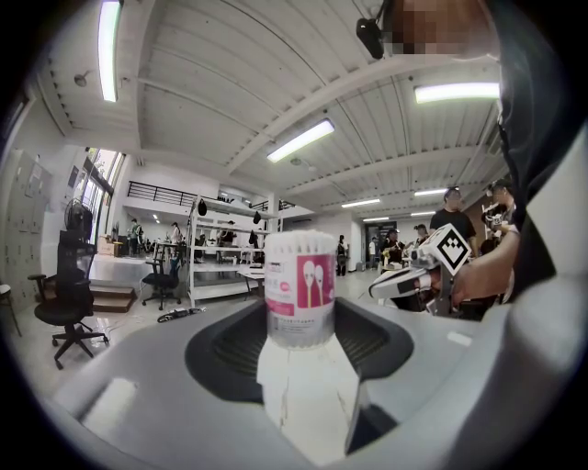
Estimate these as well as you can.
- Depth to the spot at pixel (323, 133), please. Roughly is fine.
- 153 centimeters.
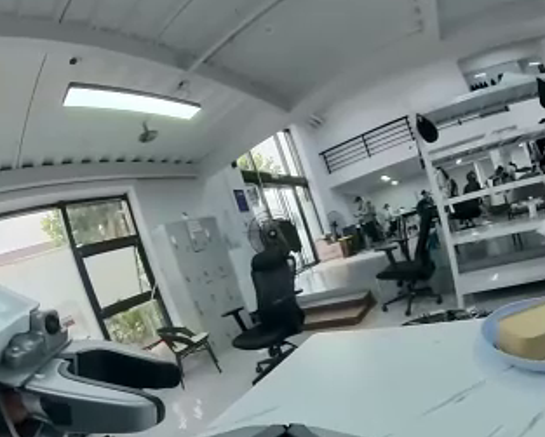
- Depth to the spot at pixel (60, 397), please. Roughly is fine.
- 12 centimeters.
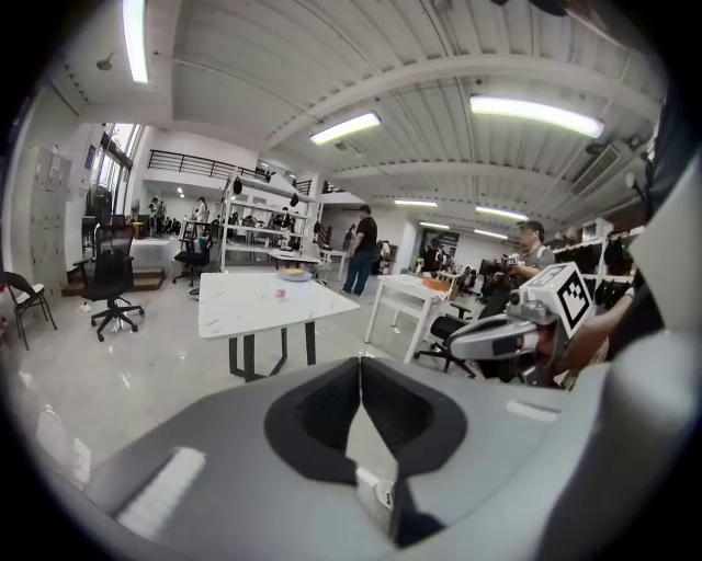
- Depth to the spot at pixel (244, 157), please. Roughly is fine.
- 602 centimeters.
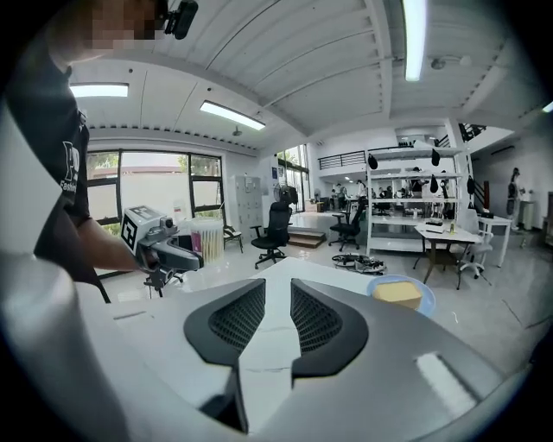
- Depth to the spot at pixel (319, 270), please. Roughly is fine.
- 61 centimeters.
